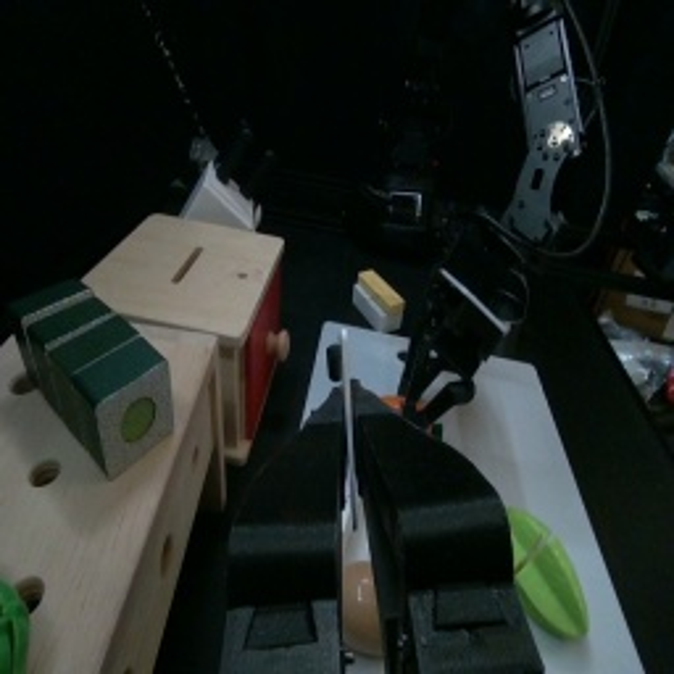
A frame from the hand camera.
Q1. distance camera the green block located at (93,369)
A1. 19.2 cm

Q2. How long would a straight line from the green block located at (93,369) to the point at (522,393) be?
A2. 45.7 cm

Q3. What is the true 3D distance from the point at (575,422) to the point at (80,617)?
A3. 49.3 cm

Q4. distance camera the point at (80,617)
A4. 15.7 cm

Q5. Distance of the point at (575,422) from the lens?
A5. 47.6 cm

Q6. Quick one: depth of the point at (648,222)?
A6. 77.0 cm

